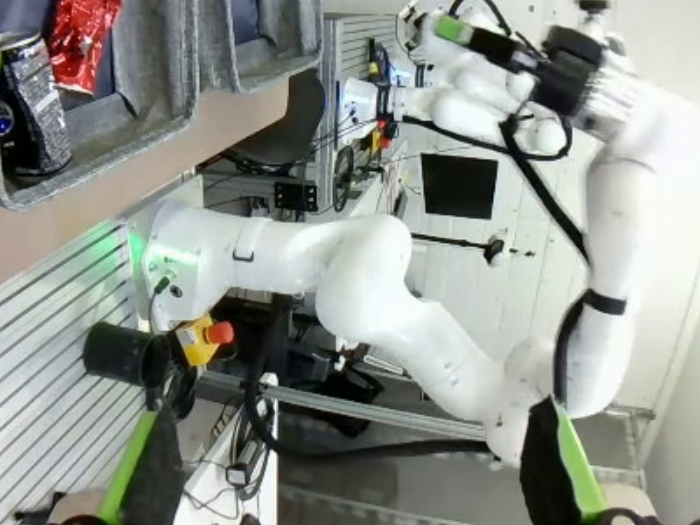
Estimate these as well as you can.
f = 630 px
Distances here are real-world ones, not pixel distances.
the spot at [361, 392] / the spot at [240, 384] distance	2.60m
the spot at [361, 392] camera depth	3.81m
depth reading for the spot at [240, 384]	1.29m
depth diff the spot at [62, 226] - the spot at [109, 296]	-0.34m
